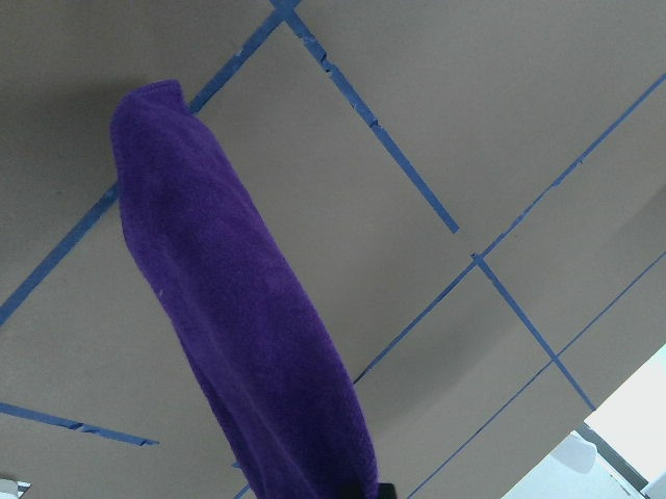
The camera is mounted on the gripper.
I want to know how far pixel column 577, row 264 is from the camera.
74.5 cm.
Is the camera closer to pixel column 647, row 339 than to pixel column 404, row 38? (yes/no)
No.
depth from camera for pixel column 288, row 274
21.5 cm.
